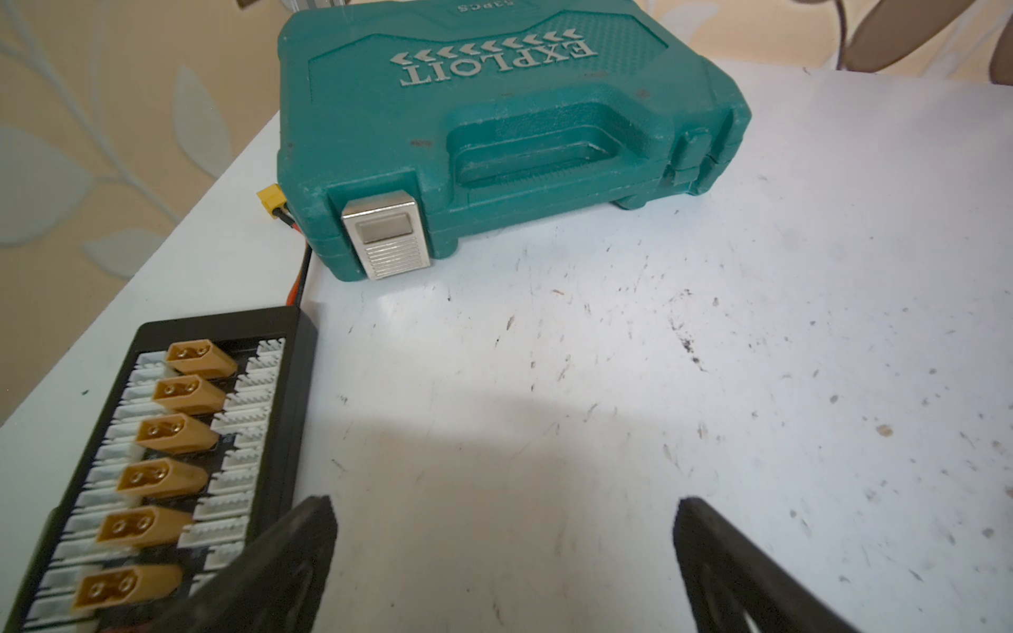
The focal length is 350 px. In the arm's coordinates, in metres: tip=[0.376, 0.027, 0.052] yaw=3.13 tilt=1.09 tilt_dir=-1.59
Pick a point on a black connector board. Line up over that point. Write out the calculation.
Black connector board: at (269, 339)
Where the gripper would land: (502, 536)
Gap right in the image ~ -0.100 m
Gap up in the image ~ 0.067 m
Image right, in the arm's axes = (cos(yaw), sin(yaw)) = (cos(3.13), sin(3.13)) = (-1.000, 0.012)
Image up, in the arm's axes = (-sin(yaw), cos(yaw)) = (-0.012, -1.000)
Move = gap right * image right + gap up * image up = -0.100 * (-1.000, 0.012) + 0.067 * (-0.012, -1.000) = (0.099, -0.068) m
Goal = tip + move = (0.376, 0.027) + (0.099, -0.068) = (0.475, -0.041) m
Length of the move = sqrt(0.099**2 + (-0.068)**2) = 0.120 m
Already lined up (within 0.02 m)? 0.120 >= 0.02, so no
